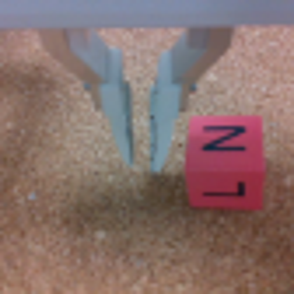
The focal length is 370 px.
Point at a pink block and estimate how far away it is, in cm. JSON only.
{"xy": [225, 166], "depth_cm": 16.5}
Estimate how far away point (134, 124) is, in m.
0.24
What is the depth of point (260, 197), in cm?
17.6
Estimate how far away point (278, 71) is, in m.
0.25
